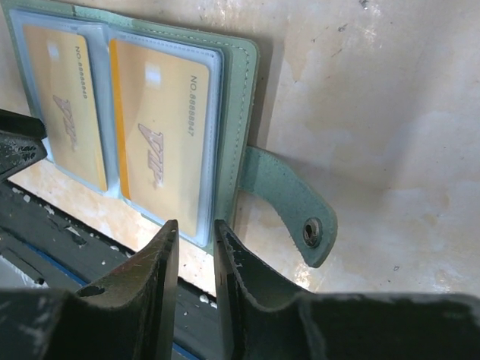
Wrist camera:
### How far does the hand have to reach forward to get level with the gold card at [58, 52], in meters?
About 0.072 m

### How far does the hand have to reach forward to get level with the card holder at [179, 162], in meters?
About 0.019 m

### How far must I translate sideways so my jaws align with the gold card at [58, 52], in meters?
Left 0.068 m

### How much do the fingers need to go left or right to get in line with the card holder at [179, 162], in meters?
Left 0.007 m

